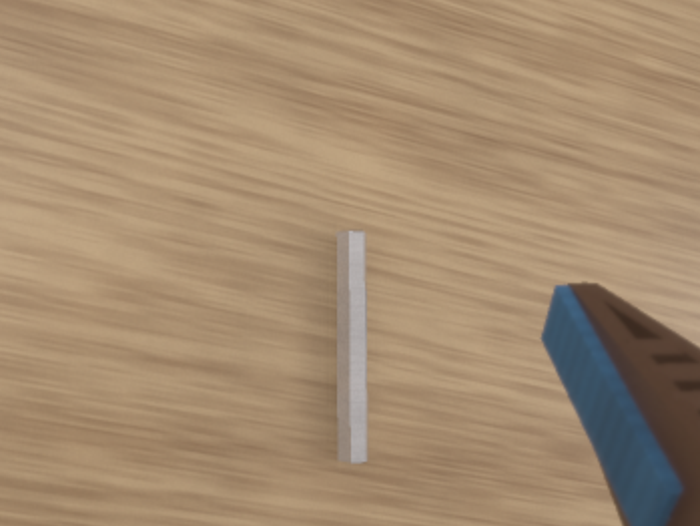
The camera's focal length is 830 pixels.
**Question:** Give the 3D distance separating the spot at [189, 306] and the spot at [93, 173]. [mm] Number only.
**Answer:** 45

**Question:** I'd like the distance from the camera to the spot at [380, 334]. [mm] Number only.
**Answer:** 250

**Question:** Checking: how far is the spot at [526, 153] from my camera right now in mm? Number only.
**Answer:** 273

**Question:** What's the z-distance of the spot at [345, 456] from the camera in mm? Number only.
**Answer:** 236

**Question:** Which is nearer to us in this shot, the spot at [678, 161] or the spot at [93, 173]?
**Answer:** spot at [93, 173]

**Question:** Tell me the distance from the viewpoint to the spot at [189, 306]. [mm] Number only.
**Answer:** 229

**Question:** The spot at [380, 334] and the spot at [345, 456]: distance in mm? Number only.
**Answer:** 37

